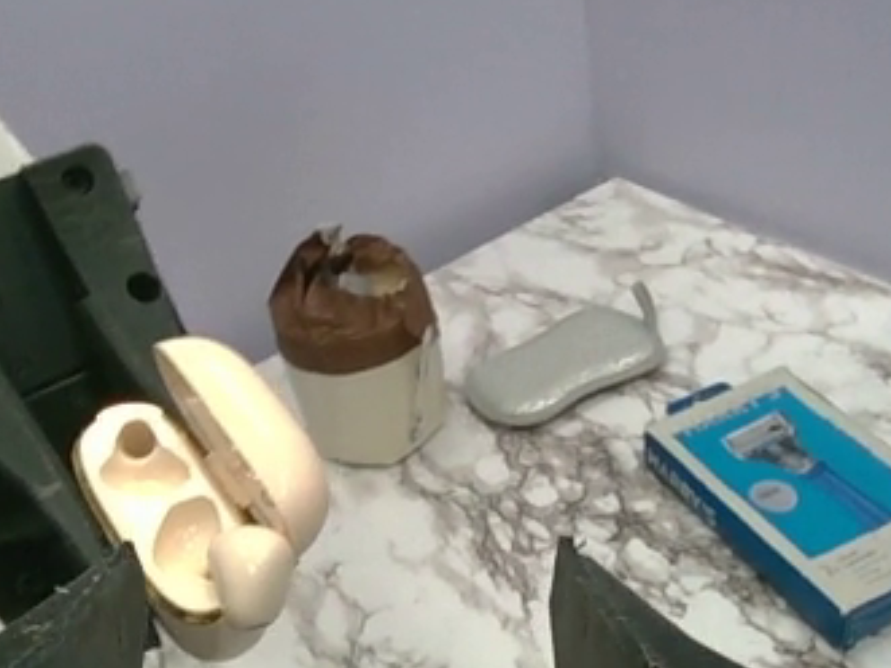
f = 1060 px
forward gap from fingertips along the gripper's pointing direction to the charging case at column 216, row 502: 4 centimetres.
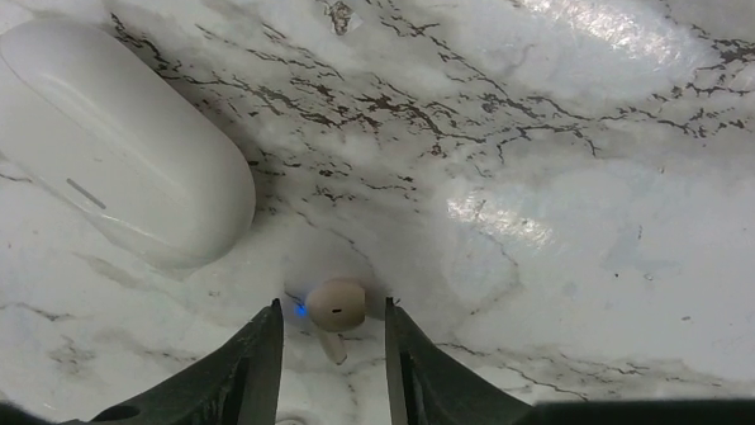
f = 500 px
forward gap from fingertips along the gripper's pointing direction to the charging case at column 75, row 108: 1 centimetre.
